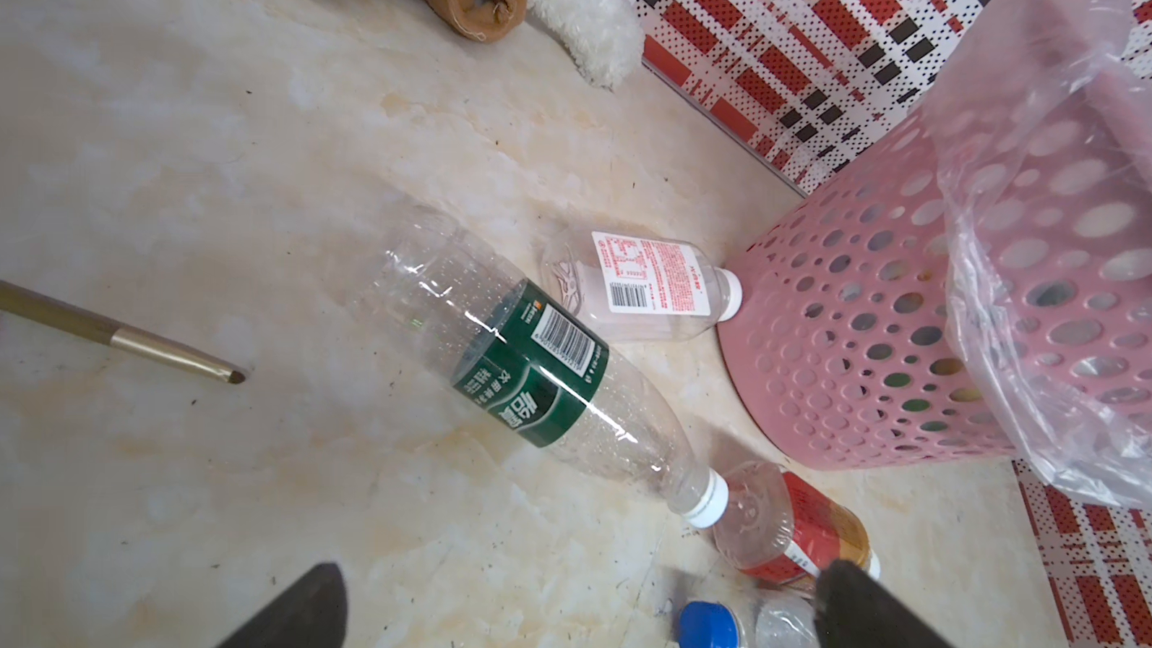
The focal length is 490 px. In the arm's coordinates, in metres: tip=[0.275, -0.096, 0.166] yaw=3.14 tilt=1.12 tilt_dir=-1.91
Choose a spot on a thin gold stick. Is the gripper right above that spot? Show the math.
Thin gold stick: pixel (93, 325)
Where the gripper would land: (378, 611)
Offset right in the picture ~ -0.124 m
Offset up in the picture ~ 0.087 m
Picture right, in the arm's axes = (cos(yaw), sin(yaw)) = (cos(3.14), sin(3.14)) = (-1.000, 0.002)
Picture up, in the arm's axes = (-sin(yaw), cos(yaw)) = (-0.002, -1.000)
Move = offset right * picture right + offset up * picture up = -0.124 * (-1.000, 0.002) + 0.087 * (-0.002, -1.000) = (0.124, -0.087) m
Target = tip + move = (0.275, -0.096) + (0.124, -0.087) = (0.399, -0.183) m
Distance to move = sqrt(0.124**2 + (-0.087)**2) = 0.151 m
Lined up (within 0.02 m)? 0.151 >= 0.02, so no
